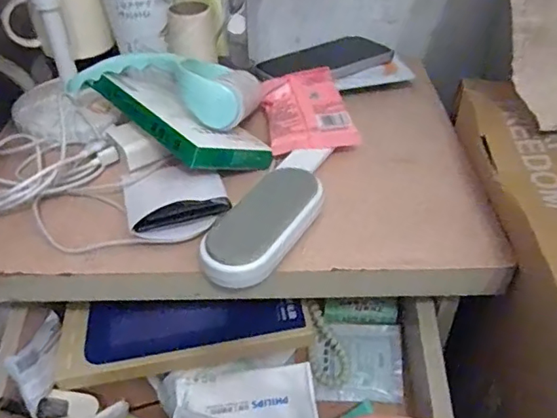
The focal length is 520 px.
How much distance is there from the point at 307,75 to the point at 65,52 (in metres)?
0.237

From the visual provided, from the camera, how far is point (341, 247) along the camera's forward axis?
39.4cm

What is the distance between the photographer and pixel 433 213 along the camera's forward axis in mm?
421

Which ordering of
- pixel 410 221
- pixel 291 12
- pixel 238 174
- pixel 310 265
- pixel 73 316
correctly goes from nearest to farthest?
pixel 310 265
pixel 410 221
pixel 238 174
pixel 73 316
pixel 291 12

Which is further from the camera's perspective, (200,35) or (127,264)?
(200,35)

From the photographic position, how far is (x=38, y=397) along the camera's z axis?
1.453 ft

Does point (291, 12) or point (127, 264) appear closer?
point (127, 264)

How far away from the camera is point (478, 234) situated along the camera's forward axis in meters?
0.397

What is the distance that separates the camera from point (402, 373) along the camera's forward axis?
0.491 metres

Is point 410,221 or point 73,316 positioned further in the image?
point 73,316

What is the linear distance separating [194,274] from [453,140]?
0.912 feet

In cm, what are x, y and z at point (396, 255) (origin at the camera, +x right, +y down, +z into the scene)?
(8.7, 3.5, 38.7)

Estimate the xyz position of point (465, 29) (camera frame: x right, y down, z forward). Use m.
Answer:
(0.232, -0.223, 0.648)

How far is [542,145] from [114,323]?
40.4cm

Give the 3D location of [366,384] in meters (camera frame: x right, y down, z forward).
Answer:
(0.082, 0.163, 0.485)

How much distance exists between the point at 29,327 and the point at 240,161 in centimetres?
24.5

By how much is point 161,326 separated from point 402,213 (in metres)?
0.244

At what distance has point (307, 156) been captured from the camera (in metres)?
0.452

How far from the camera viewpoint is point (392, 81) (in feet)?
1.882

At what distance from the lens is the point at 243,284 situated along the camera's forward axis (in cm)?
35.2

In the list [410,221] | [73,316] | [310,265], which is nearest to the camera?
[310,265]

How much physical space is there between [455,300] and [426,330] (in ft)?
0.120

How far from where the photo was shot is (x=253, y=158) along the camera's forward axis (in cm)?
44.7
